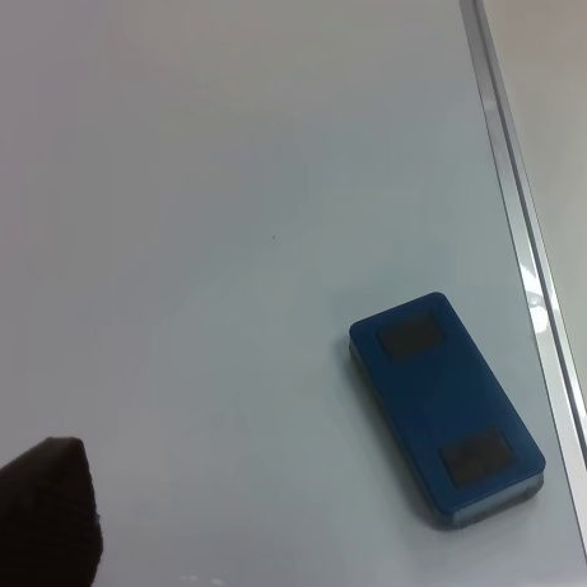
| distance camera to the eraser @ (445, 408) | 36.4 cm. |
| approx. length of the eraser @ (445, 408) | 11.2 cm. |
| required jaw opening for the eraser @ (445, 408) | 5.7 cm. |
